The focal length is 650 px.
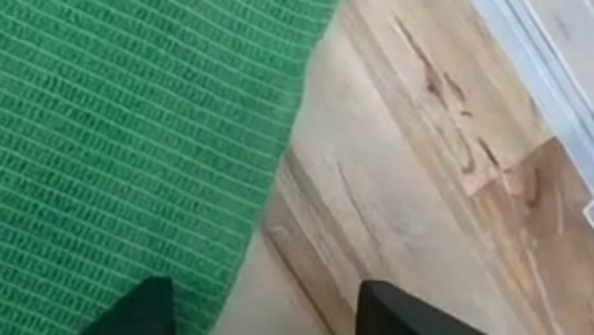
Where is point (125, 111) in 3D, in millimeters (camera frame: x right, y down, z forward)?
(-29, -9, 106)

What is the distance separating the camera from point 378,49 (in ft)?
0.399

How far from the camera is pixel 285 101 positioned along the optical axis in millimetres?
115

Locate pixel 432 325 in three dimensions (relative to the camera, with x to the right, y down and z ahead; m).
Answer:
(0.018, 0.021, 0.088)

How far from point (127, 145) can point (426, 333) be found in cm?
5.5

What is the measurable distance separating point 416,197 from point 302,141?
2.4 cm

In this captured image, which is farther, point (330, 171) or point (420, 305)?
point (330, 171)

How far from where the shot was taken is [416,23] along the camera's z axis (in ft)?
0.408

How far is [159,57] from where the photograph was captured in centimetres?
10.8

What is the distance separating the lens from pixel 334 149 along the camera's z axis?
11.8cm

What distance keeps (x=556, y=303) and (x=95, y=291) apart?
87 millimetres

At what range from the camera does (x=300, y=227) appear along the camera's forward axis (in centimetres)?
11.5

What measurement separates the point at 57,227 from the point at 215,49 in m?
0.040

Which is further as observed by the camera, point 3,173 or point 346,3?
point 346,3

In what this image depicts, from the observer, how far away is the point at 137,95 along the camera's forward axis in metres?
0.107

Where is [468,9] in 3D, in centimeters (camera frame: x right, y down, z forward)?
(3.1, -2.9, 12.8)

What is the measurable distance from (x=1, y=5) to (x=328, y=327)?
0.078 meters

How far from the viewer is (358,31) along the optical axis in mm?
121

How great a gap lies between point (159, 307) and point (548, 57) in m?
0.089

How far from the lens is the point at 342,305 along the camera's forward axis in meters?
0.117
